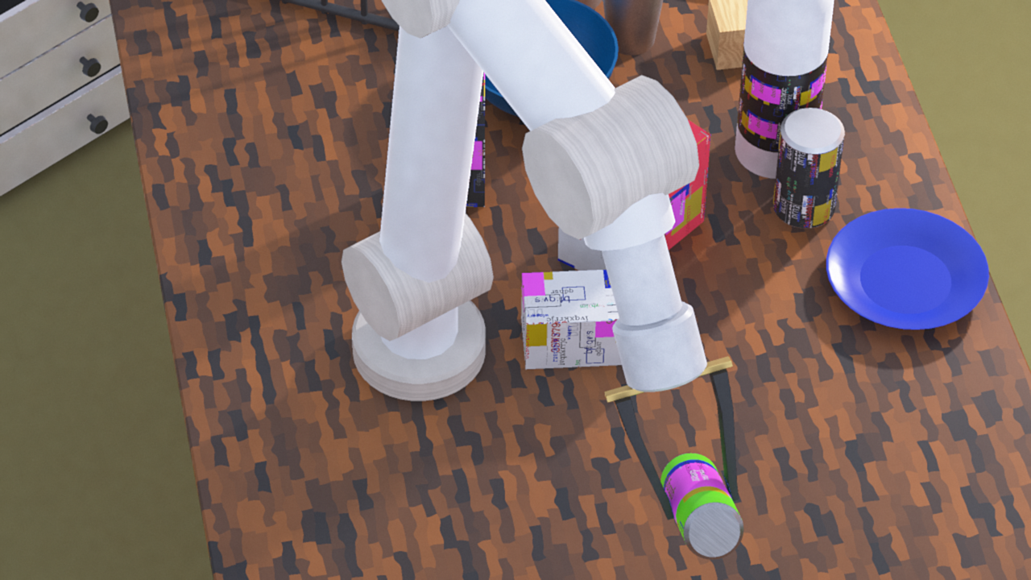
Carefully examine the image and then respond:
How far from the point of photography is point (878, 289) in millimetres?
3249

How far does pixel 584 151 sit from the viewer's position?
2614mm

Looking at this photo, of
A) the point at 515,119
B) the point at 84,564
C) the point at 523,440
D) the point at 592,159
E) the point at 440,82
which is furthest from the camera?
the point at 84,564

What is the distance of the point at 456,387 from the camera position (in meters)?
3.149

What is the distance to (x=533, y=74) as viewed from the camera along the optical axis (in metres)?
2.652

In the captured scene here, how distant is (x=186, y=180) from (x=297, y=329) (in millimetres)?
245

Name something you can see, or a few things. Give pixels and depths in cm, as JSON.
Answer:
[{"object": "box", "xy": [569, 320], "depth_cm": 313.0}]

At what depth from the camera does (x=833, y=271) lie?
3245mm

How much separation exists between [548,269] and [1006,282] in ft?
4.190

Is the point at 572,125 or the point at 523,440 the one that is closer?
the point at 572,125

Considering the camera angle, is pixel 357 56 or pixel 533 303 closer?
pixel 533 303

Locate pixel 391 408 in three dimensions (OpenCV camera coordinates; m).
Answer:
(-0.124, 0.118, 3.145)

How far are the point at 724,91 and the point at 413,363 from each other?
0.538 metres

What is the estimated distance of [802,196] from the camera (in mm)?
3268

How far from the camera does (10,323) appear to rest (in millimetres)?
4305

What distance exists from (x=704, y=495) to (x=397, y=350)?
51.4 cm

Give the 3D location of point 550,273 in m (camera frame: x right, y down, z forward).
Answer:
(0.035, -0.017, 3.171)

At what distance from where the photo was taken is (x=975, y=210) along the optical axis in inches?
175.52
